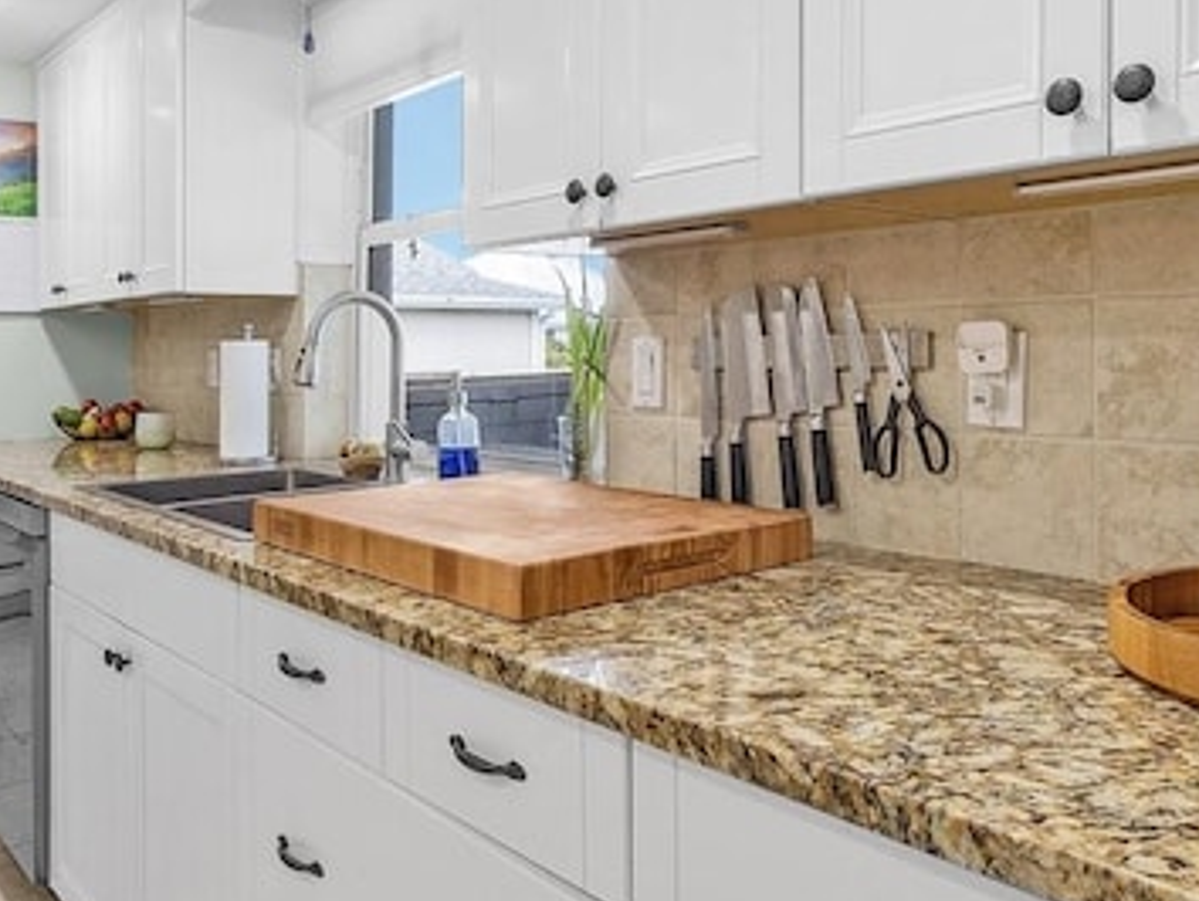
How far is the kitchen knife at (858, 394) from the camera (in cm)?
148.1
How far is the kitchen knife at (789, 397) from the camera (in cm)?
156.2
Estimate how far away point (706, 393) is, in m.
1.662
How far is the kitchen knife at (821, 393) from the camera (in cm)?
152.7
